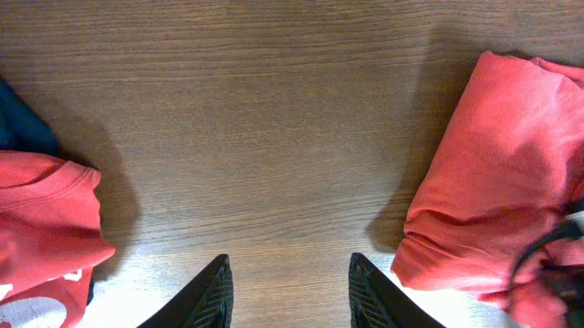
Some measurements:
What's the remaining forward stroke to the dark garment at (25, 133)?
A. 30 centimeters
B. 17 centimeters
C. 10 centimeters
B
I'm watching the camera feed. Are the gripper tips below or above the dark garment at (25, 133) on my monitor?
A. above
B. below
B
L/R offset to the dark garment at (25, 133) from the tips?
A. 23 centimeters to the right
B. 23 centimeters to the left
B
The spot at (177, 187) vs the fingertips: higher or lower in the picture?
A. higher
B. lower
A
